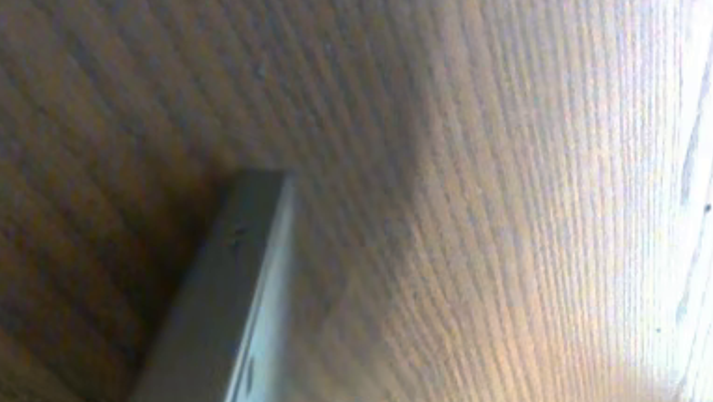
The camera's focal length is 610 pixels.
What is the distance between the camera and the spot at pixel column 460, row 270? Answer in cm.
14.2 cm from the camera.
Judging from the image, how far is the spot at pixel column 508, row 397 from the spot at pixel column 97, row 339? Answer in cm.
About 14.1 cm, straight-line.
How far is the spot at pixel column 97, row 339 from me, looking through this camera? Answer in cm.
8.2 cm or so.
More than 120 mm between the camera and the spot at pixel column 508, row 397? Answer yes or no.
yes
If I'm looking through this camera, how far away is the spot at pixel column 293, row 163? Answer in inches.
About 3.8 in.
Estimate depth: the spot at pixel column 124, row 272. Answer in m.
The depth is 0.081 m.
